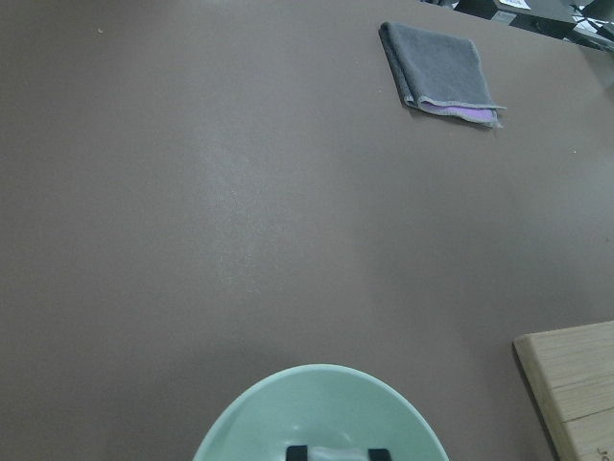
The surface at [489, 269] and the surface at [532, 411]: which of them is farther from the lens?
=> the surface at [489, 269]
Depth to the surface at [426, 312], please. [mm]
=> 331 mm
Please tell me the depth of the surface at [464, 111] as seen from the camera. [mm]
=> 467 mm
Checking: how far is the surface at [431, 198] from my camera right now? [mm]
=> 394 mm
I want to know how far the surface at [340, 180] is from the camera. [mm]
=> 363 mm
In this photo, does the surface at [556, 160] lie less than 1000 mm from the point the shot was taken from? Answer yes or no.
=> yes
